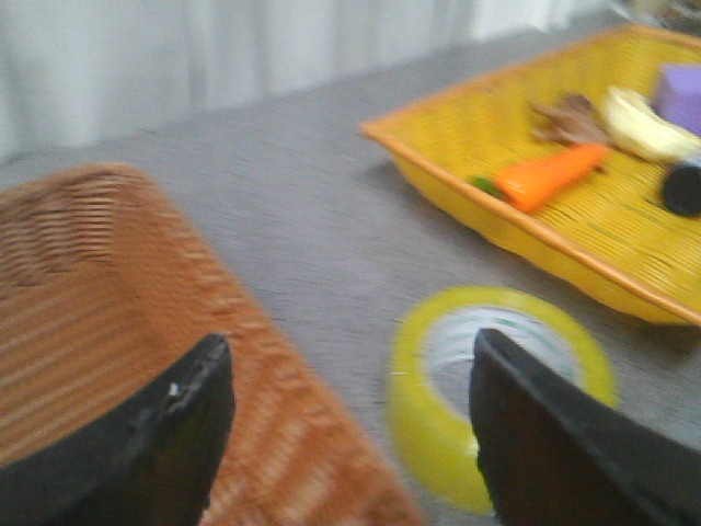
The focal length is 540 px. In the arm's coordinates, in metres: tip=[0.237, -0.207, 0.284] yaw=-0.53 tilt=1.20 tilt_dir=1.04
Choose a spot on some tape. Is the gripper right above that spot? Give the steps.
Tape: pixel (427, 421)
Where the gripper would land: below the picture
Gap right in the picture ≈ 0.043 m
Gap up in the picture ≈ 0.068 m
Picture right, in the arm's axes = (cos(yaw), sin(yaw)) = (cos(-0.53), sin(-0.53)) = (0.863, -0.506)
Picture up, in the arm's axes = (-sin(yaw), cos(yaw)) = (0.506, 0.863)
Move = gap right × picture right + gap up × picture up = 0.043 × (0.863, -0.506) + 0.068 × (0.506, 0.863) = (0.072, 0.037) m
Target = tip + move = (0.237, -0.207) + (0.072, 0.037) = (0.309, -0.170) m
Distance to move = √(0.072² + 0.037²) = 0.081 m
Lined up (within 0.02 m)? 0.081 ≥ 0.02, so no
